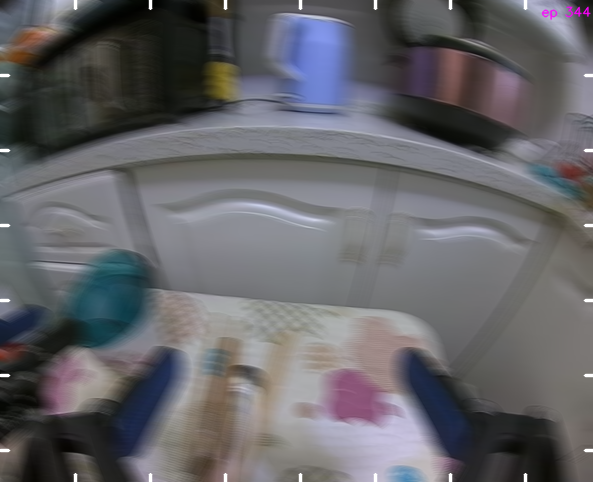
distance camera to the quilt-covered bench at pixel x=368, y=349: 33 centimeters
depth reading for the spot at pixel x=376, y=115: 67 centimeters
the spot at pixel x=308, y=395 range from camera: 27 centimeters
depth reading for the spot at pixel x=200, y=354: 31 centimeters
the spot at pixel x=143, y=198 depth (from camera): 41 centimeters
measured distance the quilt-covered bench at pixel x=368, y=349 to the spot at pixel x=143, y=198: 45 centimeters
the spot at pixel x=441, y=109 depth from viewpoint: 38 centimeters
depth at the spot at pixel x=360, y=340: 35 centimeters
